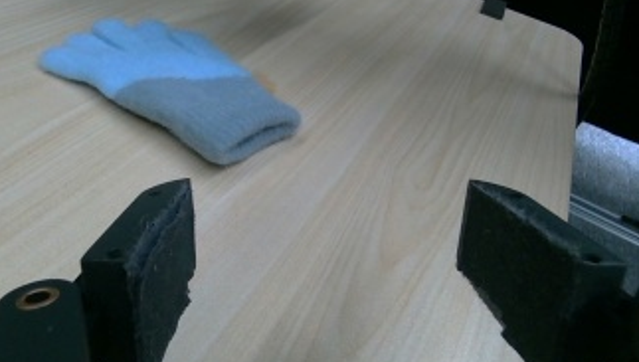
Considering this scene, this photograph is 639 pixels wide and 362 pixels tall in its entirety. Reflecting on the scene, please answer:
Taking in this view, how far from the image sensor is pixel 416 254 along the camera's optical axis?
7.17 inches

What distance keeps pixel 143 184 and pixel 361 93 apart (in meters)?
0.14

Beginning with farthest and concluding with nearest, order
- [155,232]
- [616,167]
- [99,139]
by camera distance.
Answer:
[616,167], [99,139], [155,232]

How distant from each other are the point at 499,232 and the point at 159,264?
0.07m

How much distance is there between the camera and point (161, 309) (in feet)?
0.24

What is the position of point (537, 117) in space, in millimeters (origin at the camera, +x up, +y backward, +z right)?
(41, -286, 140)

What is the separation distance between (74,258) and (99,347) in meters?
0.09

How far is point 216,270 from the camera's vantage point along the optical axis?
0.15m

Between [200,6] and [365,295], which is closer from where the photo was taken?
[365,295]

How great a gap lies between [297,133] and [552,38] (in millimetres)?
296

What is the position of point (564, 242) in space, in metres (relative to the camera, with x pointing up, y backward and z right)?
(-0.010, -0.074, 0.040)

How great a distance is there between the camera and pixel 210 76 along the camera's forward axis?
0.22 m

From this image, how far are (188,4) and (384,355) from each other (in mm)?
261

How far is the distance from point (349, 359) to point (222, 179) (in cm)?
9.1

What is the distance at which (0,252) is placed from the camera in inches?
5.51

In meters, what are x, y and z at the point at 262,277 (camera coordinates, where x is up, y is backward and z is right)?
(-0.036, -0.157, -0.021)

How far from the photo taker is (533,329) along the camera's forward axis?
0.08 meters

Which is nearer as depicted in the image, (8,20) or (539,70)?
(8,20)

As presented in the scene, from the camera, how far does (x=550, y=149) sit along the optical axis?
0.26m

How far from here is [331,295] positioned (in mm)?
159

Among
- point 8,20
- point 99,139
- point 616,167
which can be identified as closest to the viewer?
point 99,139

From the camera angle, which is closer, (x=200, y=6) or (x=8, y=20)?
(x=8, y=20)

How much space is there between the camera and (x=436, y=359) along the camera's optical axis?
5.92 inches
